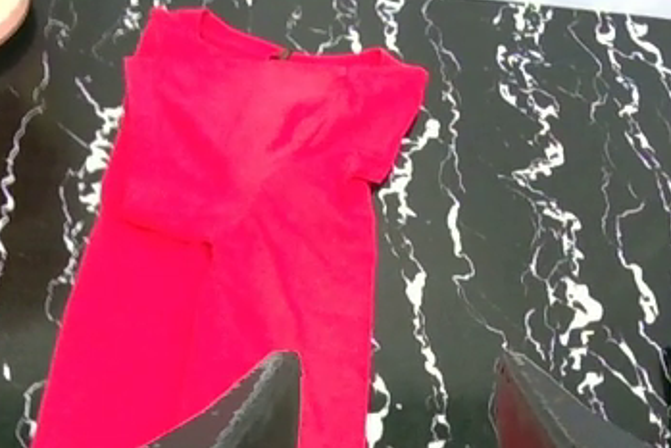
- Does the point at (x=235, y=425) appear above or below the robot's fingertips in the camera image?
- below
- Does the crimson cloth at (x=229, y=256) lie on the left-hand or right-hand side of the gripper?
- left
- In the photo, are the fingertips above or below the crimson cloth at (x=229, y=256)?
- below
